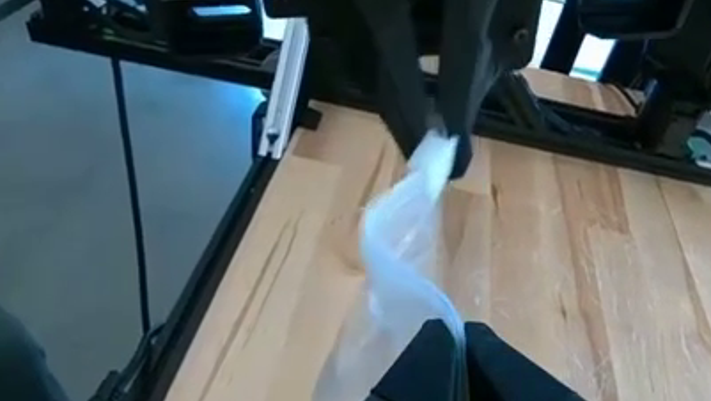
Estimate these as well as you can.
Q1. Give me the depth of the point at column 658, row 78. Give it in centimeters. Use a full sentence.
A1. The point at column 658, row 78 sits 53.6 cm from the camera.

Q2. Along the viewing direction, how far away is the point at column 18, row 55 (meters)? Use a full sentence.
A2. The distance from the camera to the point at column 18, row 55 is 2.039 m.

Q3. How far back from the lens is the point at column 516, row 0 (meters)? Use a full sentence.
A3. The distance from the camera to the point at column 516, row 0 is 0.179 m.

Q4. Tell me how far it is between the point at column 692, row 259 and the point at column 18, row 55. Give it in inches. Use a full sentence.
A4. The Euclidean distance from the point at column 692, row 259 to the point at column 18, row 55 measures 85.4 in.

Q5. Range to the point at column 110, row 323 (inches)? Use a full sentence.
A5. The range from the camera to the point at column 110, row 323 is 48.7 in.

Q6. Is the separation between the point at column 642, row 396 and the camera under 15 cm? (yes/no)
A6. No

